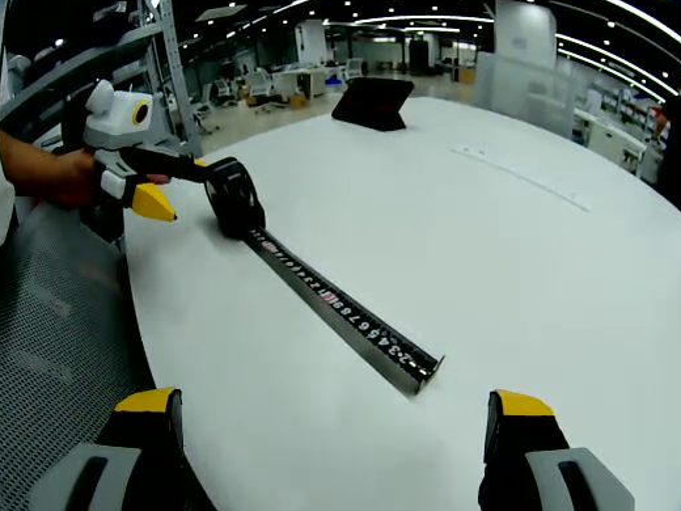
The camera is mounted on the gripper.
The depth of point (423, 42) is 4589 mm.
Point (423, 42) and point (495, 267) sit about 6626 mm from each other.
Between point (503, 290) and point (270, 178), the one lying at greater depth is point (270, 178).
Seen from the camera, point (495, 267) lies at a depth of 242 mm.
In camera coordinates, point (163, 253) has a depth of 294 mm.
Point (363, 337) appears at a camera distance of 188 mm.
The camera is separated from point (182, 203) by 394 mm.
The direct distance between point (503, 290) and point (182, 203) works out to 455 mm.
